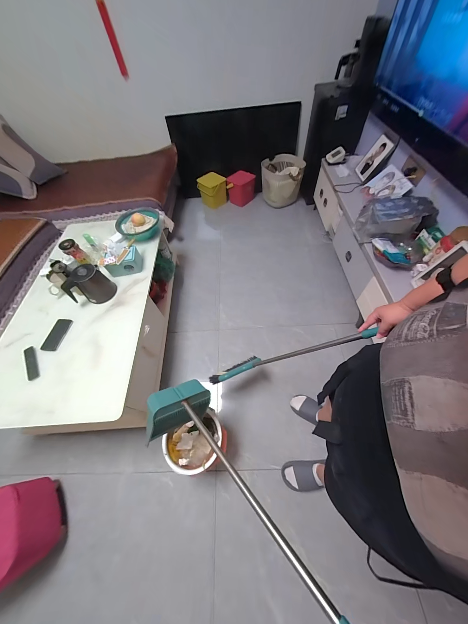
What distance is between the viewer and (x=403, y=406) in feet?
0.684

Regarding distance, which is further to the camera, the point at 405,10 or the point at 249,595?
the point at 405,10

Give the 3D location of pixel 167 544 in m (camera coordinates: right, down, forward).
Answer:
(-0.292, 1.022, 0.918)

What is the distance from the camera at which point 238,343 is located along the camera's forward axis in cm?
141.2

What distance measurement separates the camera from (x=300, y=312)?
154.4 cm

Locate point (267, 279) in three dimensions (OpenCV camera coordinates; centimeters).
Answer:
(28.1, -27.0, 173.7)

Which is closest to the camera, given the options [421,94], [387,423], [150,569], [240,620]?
[387,423]

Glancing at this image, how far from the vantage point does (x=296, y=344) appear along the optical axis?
1.374 m

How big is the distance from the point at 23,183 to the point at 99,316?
1519 millimetres

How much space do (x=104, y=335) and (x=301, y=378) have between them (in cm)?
105.4

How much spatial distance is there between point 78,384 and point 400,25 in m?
2.531

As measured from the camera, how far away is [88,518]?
0.962 metres

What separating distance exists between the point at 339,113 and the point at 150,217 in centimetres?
206.3

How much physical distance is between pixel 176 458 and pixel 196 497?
280 millimetres

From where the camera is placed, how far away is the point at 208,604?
0.829 m

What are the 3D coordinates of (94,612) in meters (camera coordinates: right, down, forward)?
(-0.552, 1.182, 0.826)

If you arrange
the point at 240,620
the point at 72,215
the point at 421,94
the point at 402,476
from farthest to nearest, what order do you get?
the point at 72,215 > the point at 421,94 > the point at 240,620 > the point at 402,476

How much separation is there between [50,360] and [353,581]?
4.970ft

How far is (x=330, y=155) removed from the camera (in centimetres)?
185.7

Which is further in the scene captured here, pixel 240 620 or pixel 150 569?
pixel 150 569

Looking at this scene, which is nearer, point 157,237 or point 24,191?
point 157,237

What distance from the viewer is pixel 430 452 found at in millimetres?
177

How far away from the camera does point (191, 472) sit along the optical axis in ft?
2.750
